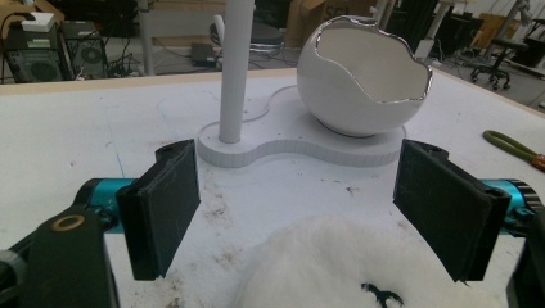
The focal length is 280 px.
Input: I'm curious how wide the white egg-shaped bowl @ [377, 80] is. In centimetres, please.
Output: 12.4 centimetres
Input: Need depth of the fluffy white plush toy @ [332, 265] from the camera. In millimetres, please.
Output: 183 millimetres
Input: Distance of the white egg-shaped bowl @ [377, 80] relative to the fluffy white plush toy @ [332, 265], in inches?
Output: 9.4 inches
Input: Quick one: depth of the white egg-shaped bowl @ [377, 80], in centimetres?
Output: 33.4 centimetres
